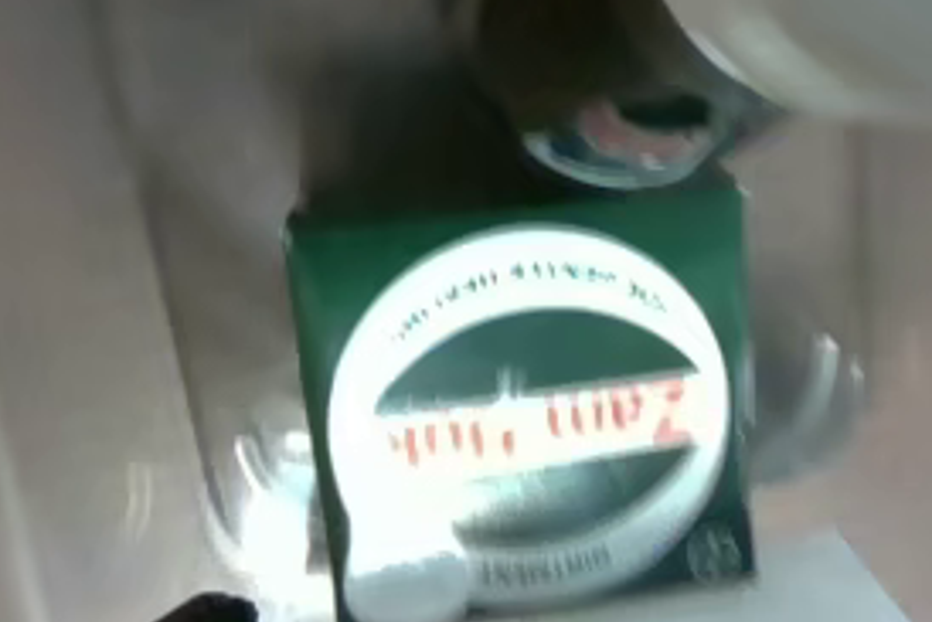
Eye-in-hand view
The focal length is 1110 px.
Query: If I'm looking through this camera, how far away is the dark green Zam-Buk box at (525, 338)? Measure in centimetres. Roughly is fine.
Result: 15
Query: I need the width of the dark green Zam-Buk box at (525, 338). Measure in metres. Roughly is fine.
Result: 0.06
